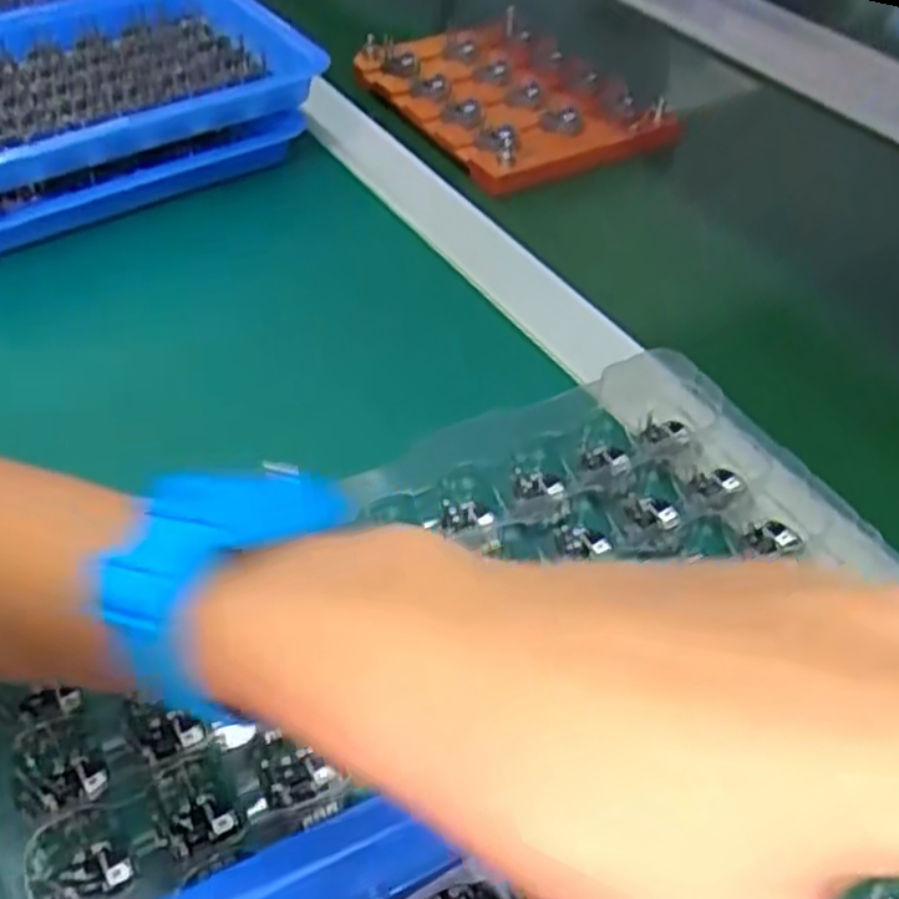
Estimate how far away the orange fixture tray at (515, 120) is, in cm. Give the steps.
Edges: (354, 57), (678, 138)
Real size ≈ 22.6 cm
Size in the image = √((678 − 354)² + (138 − 57)²) = 334 px
Focal length ≈ 920 px
Depth = focal length × real size ÷ size in the image = 920 × 22.6 ÷ 334 = 62.3 cm
